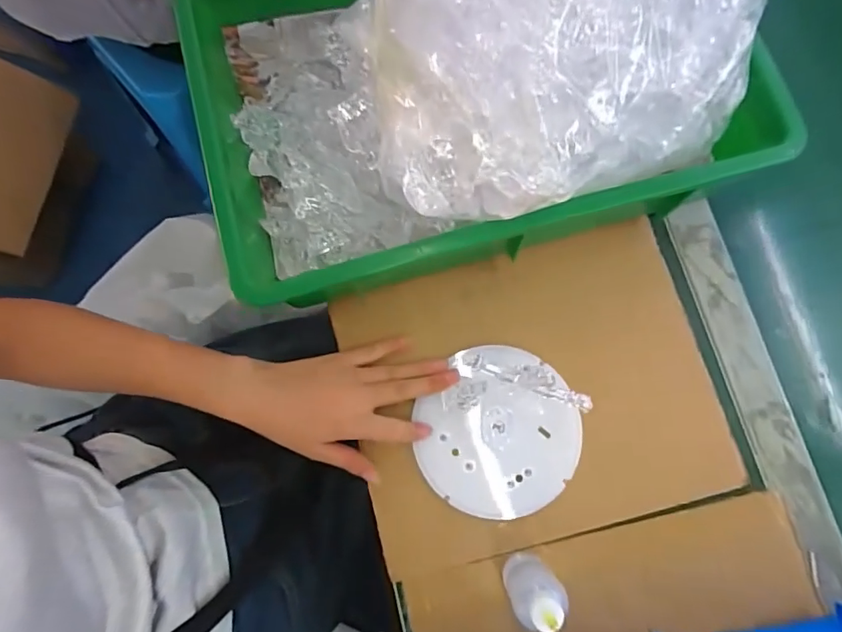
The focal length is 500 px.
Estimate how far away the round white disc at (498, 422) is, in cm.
38.6
